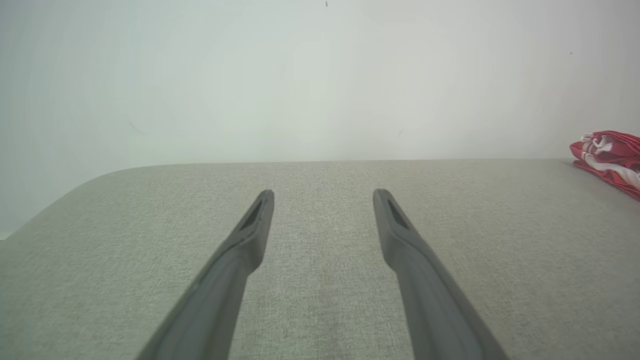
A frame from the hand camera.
Kindly provide the distance between the pale wall at (x=320, y=75) and the spot at (x=265, y=21).
A. 13.8 centimeters B. 28.8 centimeters
Answer: A. 13.8 centimeters
Distance from the spot at (x=491, y=198) to the spot at (x=111, y=55)?
A. 21.2 centimeters B. 38.1 centimeters C. 11.8 centimeters D. 68.4 centimeters
Answer: D. 68.4 centimeters
Tell me: the spot at (x=125, y=190) or the pale wall at (x=320, y=75), which is nearer the camera?
A. the pale wall at (x=320, y=75) B. the spot at (x=125, y=190)
Answer: B. the spot at (x=125, y=190)
Which is the closer of the two, the spot at (x=265, y=21) or the spot at (x=491, y=198)?
A. the spot at (x=491, y=198) B. the spot at (x=265, y=21)
Answer: A. the spot at (x=491, y=198)
How far from the camera would you say the spot at (x=111, y=55) is?
A. 43.4 centimeters B. 65.9 centimeters
Answer: A. 43.4 centimeters
depth from camera for the spot at (x=360, y=255)
A. 11.3 centimeters B. 22.1 centimeters C. 43.2 centimeters D. 5.8 centimeters
Answer: B. 22.1 centimeters
